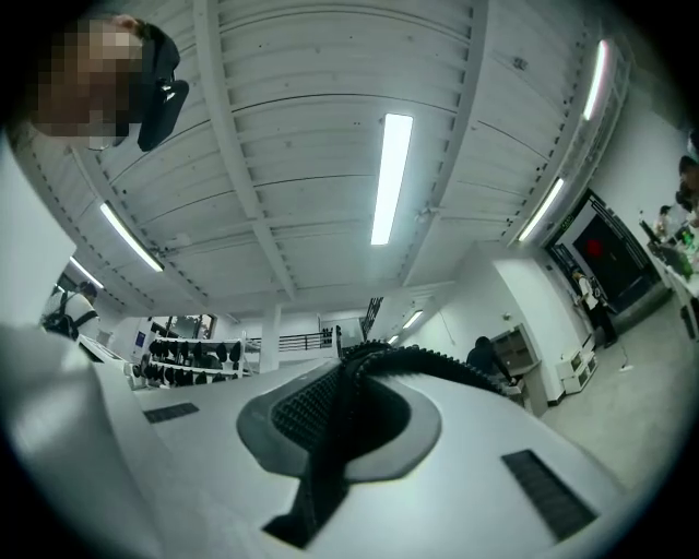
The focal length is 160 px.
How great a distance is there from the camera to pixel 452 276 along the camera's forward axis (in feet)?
11.349

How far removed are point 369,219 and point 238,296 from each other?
299.8 centimetres

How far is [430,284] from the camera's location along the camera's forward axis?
3409mm

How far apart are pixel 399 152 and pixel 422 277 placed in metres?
2.906

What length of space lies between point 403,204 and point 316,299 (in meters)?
2.253

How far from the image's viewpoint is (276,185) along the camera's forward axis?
5.133 ft

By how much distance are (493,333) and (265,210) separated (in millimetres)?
4112

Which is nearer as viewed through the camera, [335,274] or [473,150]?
[473,150]

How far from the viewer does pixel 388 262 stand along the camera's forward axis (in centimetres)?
293.5

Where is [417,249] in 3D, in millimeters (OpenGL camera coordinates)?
(1135, 416, -2459)

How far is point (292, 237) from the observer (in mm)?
2189

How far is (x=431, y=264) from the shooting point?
313.9 centimetres

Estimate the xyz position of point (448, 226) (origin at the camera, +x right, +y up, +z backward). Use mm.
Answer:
(1655, 796, -2360)

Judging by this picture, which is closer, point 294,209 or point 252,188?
point 252,188

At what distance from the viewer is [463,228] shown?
2431 mm

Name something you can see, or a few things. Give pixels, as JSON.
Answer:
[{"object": "clothing", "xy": [79, 309]}]

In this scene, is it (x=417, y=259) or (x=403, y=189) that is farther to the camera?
(x=417, y=259)

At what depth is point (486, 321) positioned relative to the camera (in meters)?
2.521
